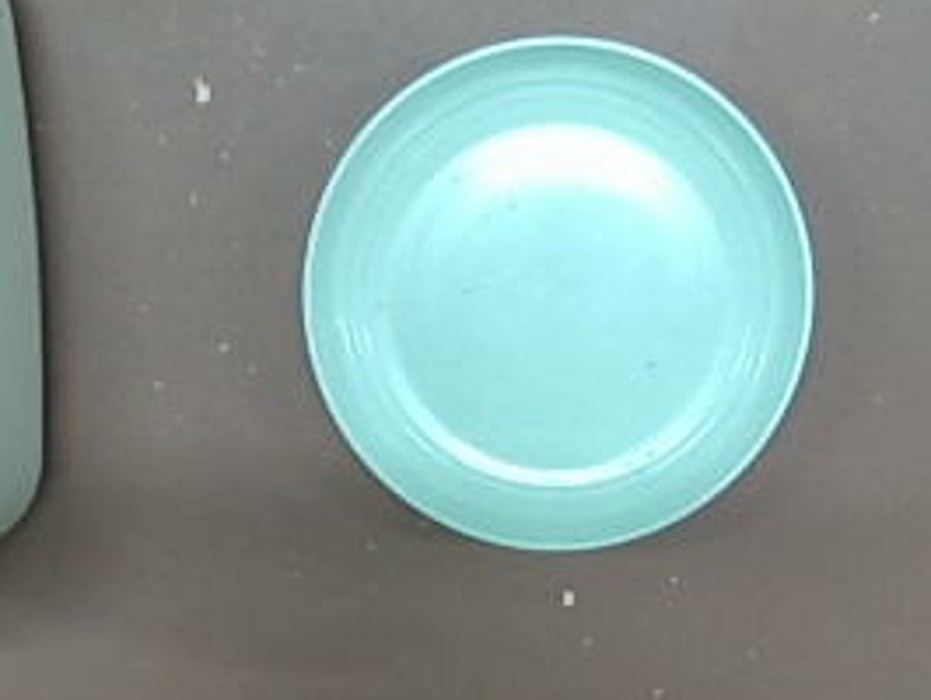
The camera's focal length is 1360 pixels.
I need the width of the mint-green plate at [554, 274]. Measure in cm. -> Close to 19.7 centimetres.
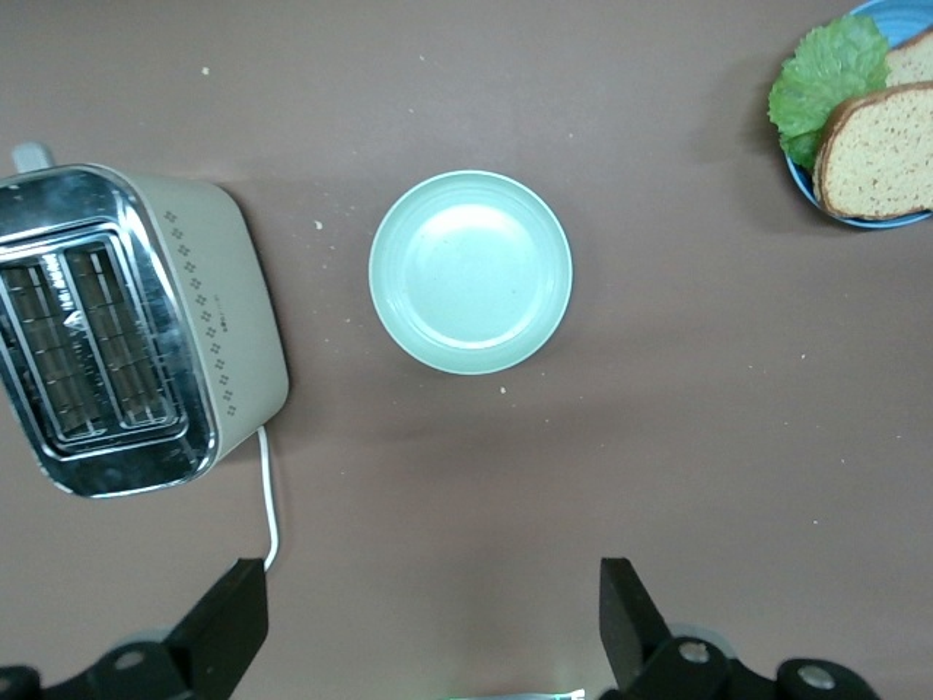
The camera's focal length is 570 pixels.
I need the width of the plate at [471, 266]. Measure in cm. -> Close to 19.9 centimetres.
